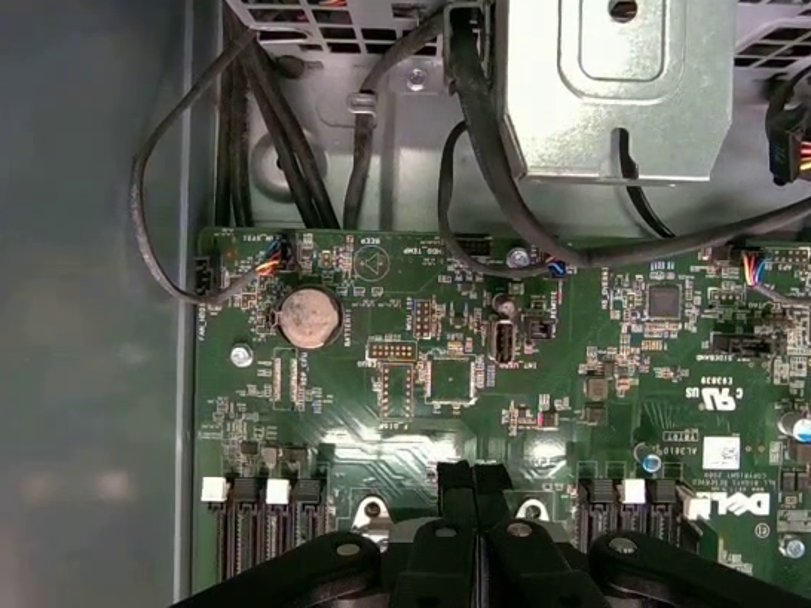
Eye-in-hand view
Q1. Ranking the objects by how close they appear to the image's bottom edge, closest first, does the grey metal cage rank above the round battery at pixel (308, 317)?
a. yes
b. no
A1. b

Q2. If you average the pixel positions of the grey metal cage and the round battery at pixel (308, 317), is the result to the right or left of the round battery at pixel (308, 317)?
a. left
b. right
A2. b

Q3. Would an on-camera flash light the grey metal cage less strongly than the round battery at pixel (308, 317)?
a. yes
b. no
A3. b

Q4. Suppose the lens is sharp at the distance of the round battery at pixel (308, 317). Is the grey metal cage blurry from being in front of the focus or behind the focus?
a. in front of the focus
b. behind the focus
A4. a

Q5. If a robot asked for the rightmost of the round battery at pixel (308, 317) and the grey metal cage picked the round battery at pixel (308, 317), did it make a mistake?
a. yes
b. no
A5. a

